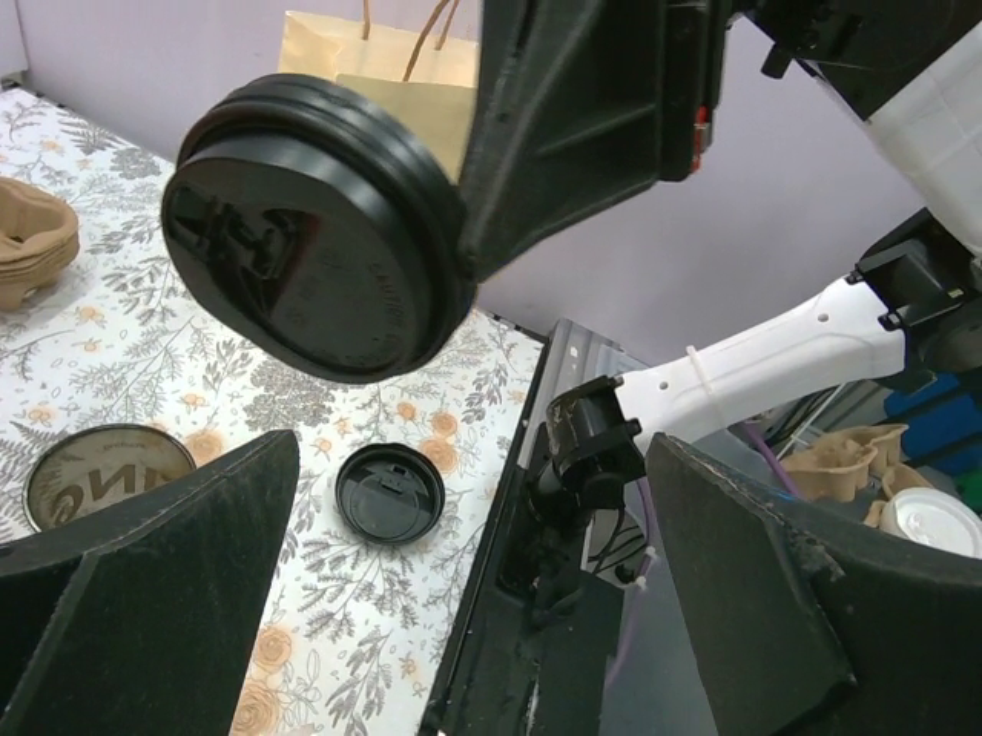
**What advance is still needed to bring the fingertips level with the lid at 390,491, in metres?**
0.170 m from the fingertips.

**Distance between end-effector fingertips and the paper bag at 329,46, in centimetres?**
Close to 42.6 cm.

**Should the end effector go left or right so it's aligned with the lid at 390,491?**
Looks like left.

